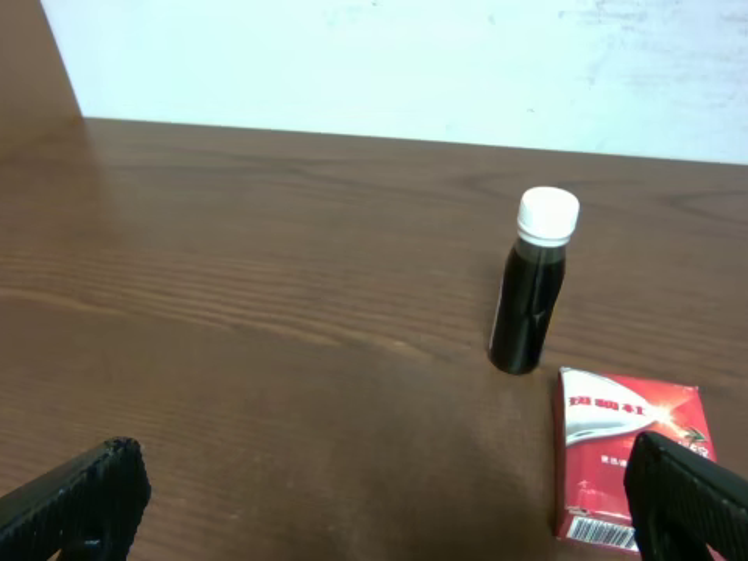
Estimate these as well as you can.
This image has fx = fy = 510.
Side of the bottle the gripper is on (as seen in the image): left
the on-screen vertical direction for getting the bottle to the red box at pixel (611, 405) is down
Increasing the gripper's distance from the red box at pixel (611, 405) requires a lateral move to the left.
